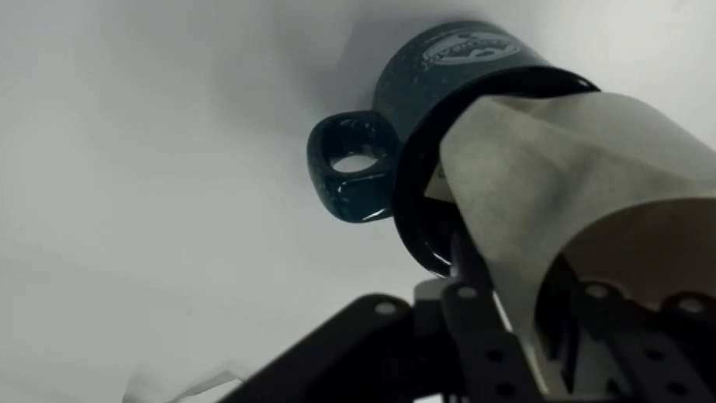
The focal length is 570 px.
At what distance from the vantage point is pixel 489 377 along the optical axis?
3.58 inches

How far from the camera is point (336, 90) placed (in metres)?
0.300

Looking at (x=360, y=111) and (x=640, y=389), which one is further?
(x=360, y=111)

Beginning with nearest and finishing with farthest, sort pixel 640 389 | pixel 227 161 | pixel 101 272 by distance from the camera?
1. pixel 640 389
2. pixel 227 161
3. pixel 101 272

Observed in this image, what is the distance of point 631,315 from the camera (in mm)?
115

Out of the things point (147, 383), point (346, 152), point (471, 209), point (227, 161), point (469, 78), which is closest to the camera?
point (471, 209)

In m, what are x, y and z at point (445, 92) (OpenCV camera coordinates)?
(0.034, -0.042, 0.215)

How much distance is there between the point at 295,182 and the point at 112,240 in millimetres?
107

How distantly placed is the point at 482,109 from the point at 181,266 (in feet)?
0.733

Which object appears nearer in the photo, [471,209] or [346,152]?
[471,209]

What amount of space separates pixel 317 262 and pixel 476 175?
0.654ft

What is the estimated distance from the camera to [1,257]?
0.328m

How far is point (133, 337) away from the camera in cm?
37.3

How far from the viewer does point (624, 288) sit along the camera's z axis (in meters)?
0.191

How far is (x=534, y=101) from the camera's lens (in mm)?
195

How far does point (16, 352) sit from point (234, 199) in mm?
170

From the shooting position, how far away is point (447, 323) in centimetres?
11.5

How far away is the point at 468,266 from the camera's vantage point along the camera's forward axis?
14.2cm

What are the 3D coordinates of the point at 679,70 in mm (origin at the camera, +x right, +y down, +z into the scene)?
(187, -76, 316)

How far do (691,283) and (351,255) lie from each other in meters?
0.216

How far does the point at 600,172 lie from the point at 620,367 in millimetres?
59

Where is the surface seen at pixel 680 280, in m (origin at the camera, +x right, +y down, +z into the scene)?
(0.105, 0.026, 0.178)
